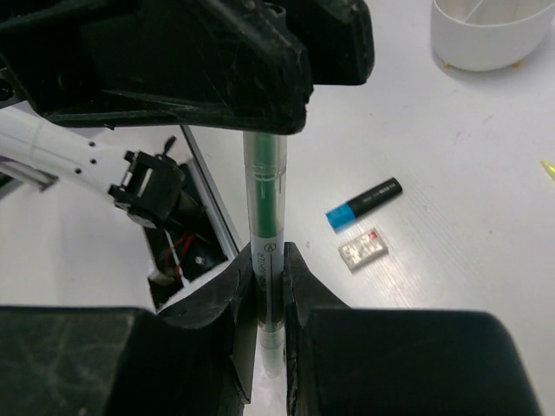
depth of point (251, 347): 11.4 centimeters
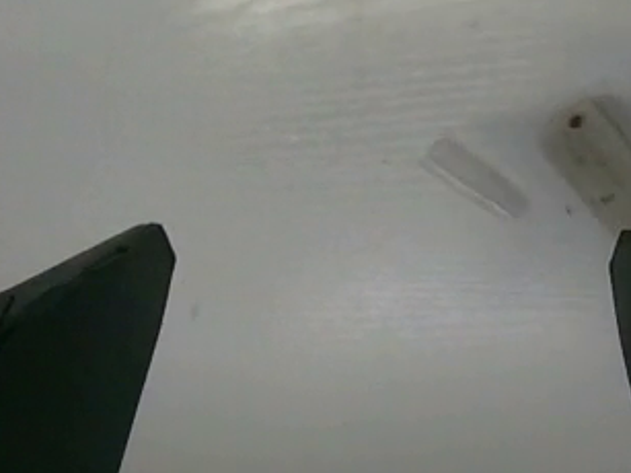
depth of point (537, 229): 24.4 centimeters
